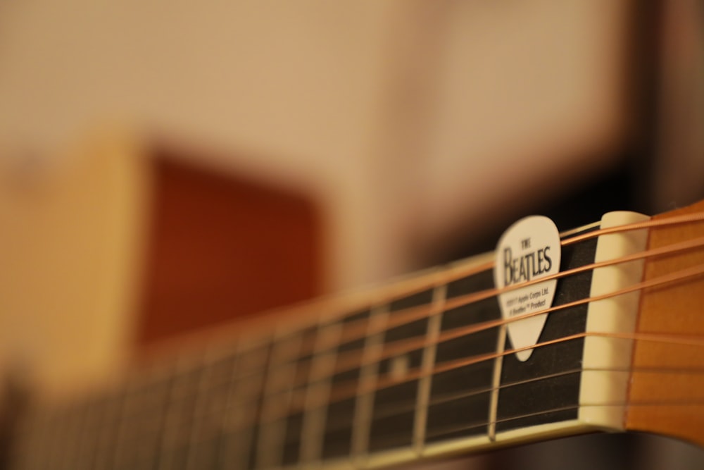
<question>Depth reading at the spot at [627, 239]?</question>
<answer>19.1 cm</answer>
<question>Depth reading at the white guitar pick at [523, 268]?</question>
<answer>20.6 cm</answer>
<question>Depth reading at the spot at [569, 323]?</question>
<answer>19.6 cm</answer>
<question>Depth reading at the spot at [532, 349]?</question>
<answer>20.3 cm</answer>
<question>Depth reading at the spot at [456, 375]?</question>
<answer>22.5 cm</answer>
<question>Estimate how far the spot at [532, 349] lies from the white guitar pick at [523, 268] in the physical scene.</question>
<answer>1.6 cm</answer>
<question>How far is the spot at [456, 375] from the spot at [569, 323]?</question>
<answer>3.8 cm</answer>
